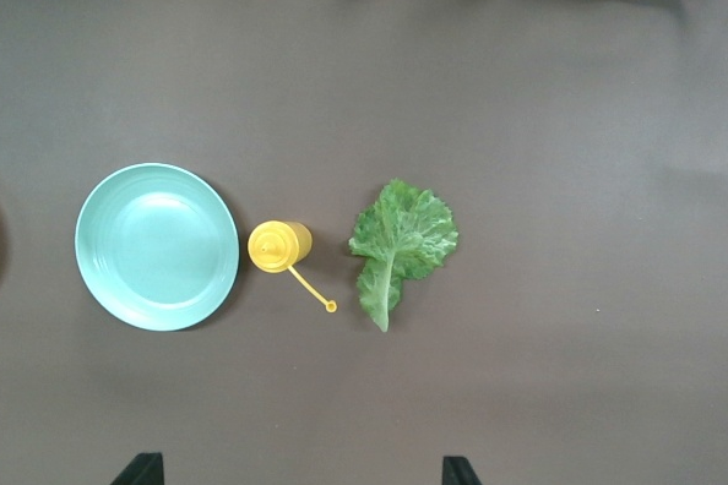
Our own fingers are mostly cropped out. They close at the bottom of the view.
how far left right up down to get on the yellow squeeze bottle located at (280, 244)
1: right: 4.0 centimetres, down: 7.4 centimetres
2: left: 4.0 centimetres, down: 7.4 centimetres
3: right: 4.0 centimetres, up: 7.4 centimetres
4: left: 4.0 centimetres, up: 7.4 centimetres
4
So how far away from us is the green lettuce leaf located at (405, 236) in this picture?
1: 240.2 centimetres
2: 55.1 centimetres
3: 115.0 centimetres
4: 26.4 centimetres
2
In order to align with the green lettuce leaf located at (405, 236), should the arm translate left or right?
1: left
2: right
2
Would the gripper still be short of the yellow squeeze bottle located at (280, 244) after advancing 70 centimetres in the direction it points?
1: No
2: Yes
1
